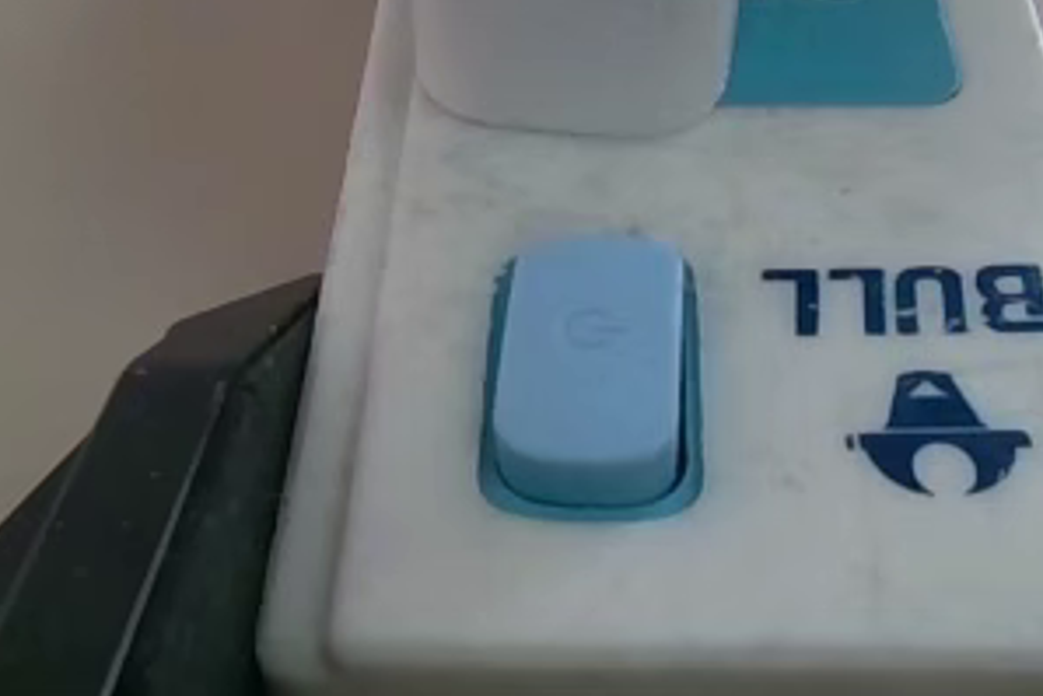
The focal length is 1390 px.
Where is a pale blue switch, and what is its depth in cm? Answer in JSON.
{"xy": [586, 403], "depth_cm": 8.0}
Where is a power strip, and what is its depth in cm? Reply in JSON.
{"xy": [953, 596], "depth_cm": 7.6}
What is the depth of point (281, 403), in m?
0.085
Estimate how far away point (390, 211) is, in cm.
9.8
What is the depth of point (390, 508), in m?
0.078
